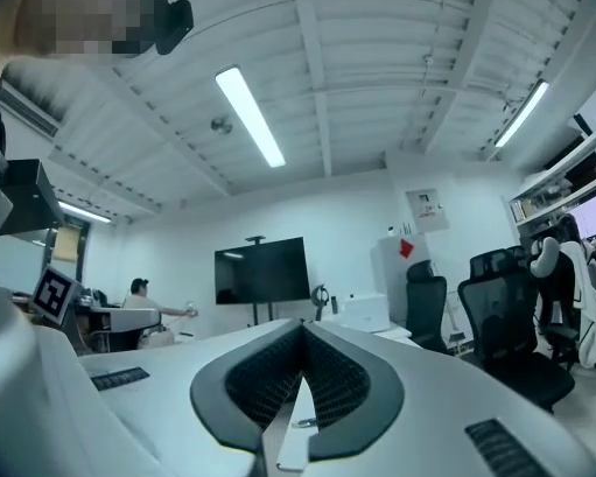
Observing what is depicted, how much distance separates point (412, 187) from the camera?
291.8 centimetres

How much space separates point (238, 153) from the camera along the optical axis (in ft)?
10.085

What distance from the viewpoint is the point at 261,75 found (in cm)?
172.6

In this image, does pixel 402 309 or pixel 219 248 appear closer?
pixel 402 309

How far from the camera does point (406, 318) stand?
5.896 ft

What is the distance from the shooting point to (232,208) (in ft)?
12.510

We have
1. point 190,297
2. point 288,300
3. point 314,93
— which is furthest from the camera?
point 190,297

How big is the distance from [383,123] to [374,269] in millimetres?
2554

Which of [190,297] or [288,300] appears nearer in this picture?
[288,300]

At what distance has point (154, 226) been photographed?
168.80 inches

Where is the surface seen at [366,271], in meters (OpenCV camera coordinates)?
(1.181, 0.565, 2.882)

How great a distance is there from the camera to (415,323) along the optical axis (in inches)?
62.55

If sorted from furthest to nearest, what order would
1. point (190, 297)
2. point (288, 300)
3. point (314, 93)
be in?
point (190, 297), point (288, 300), point (314, 93)

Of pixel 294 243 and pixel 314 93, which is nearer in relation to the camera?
pixel 314 93

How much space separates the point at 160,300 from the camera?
360.2cm

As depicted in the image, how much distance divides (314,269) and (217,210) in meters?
2.626

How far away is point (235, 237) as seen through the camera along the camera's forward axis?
359.8cm

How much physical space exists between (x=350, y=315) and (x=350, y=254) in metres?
1.682

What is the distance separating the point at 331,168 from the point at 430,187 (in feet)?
6.769

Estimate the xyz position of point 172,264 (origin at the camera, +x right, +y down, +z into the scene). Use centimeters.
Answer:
(-309.9, 63.7, 378.6)

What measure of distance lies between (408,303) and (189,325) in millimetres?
4113

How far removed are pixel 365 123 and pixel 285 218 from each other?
2306 mm

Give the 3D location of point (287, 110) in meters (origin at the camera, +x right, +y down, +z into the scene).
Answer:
(-0.158, -1.917, 2.281)
